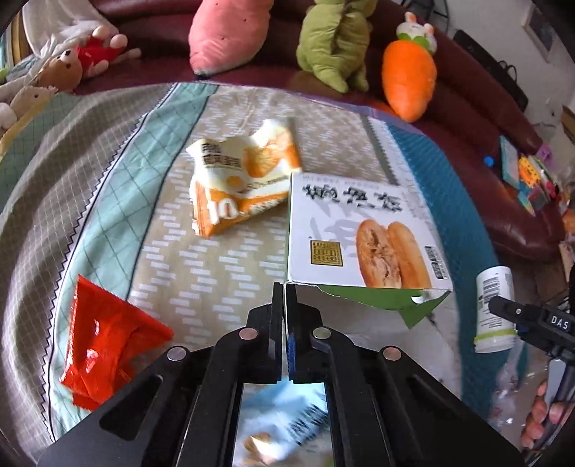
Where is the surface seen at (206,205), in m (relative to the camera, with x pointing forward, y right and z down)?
(0.185, -0.069, -0.024)

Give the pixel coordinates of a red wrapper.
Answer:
(103,343)

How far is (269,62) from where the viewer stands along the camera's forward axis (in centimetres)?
62.7

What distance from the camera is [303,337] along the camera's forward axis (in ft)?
0.26

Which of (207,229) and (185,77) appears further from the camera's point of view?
(185,77)

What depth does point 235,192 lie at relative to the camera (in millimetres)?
187

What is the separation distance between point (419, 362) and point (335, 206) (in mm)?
180

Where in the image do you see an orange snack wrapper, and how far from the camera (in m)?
(244, 185), 0.195 m

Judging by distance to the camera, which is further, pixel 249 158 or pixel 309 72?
pixel 309 72

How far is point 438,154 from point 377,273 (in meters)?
0.48

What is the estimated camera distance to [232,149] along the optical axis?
20.1cm

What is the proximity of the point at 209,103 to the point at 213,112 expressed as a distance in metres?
0.03

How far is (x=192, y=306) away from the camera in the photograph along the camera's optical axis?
0.528 ft

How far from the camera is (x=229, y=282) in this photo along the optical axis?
17.9 cm

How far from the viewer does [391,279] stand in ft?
0.35

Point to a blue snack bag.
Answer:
[285,417]

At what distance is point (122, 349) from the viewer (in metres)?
0.10

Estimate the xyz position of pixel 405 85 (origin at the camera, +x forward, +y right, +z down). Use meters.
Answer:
(0.604, 0.424, -0.526)

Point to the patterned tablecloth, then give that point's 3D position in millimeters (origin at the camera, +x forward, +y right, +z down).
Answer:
[177, 258], at (177, -93, 22)

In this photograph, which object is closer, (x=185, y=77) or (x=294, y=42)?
(x=185, y=77)

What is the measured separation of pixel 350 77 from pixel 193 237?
2.402 ft
